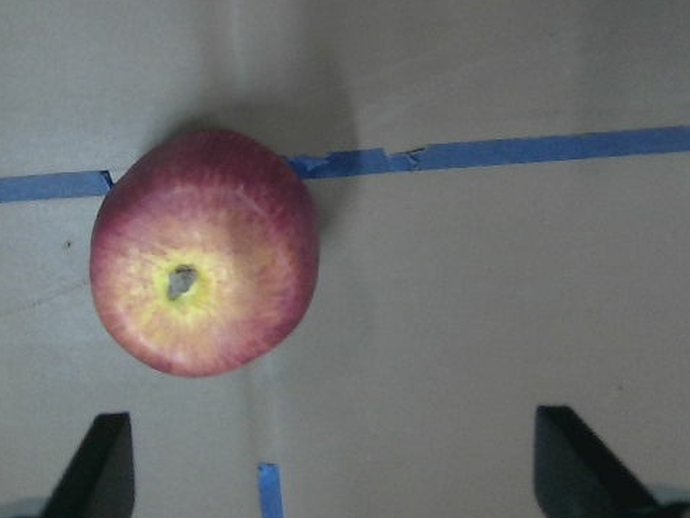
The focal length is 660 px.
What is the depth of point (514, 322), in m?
0.268
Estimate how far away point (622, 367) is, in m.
0.275
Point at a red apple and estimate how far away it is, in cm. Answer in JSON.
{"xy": [207, 235], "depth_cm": 18.8}
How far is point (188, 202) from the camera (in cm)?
18.8
